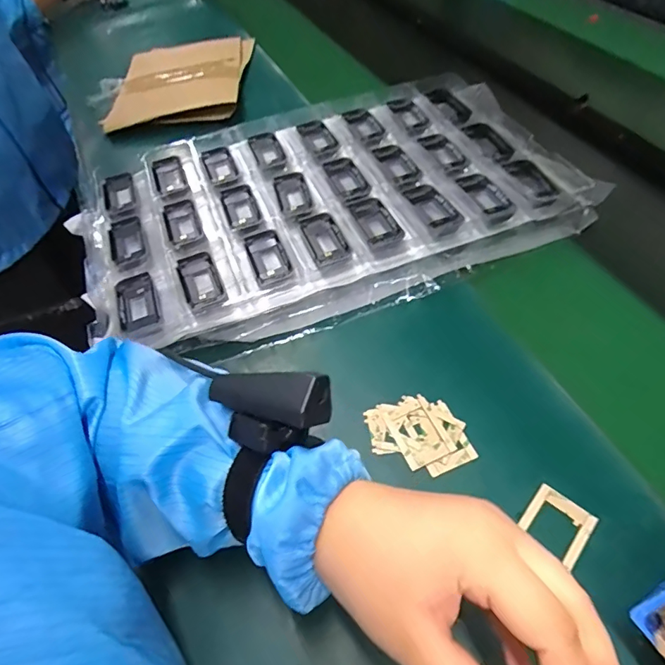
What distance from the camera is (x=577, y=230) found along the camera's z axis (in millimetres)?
511

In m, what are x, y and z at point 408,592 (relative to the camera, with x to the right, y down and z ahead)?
(0.033, 0.113, 0.201)

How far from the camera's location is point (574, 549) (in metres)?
0.314

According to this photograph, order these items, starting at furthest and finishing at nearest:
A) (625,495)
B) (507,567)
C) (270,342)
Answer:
(270,342) → (625,495) → (507,567)

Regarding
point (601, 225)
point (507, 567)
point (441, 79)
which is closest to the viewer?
point (507, 567)

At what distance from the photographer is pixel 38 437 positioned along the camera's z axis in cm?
24.9

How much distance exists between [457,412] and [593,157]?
0.625m

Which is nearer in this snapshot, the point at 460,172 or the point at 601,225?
the point at 460,172

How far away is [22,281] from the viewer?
74.5 centimetres

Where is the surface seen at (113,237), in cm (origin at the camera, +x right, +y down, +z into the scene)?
(-23.5, -10.2, 49.5)

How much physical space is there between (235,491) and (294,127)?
0.470 m

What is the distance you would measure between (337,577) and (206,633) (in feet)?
0.495

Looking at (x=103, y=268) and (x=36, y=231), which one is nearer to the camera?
(x=103, y=268)

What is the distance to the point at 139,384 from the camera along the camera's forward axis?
0.956ft

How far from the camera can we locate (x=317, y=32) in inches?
46.91

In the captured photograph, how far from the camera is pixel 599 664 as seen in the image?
0.189 metres

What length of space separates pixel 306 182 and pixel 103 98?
45.9 centimetres

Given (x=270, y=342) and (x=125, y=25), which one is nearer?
(x=270, y=342)

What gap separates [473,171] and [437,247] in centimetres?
11.9

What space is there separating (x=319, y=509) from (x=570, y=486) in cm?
21.2

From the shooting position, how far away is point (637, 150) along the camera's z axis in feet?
2.277

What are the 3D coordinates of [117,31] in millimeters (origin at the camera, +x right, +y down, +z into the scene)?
(-425, -595, 910)

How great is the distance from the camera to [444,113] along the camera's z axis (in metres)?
0.588
